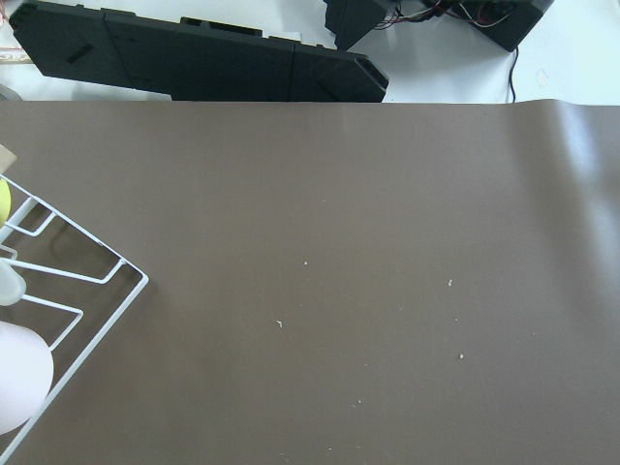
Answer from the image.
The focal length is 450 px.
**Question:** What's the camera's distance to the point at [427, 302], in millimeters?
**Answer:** 445 mm, roughly.

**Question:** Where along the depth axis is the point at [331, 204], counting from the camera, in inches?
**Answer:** The camera is 18.1 in from the point at [331, 204].

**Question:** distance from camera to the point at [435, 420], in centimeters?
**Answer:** Maybe 41.7 cm.

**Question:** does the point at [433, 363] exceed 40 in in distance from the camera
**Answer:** No

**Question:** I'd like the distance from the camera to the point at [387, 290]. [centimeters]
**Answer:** Close to 44.4 cm.

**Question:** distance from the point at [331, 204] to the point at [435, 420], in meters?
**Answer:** ~0.228 m

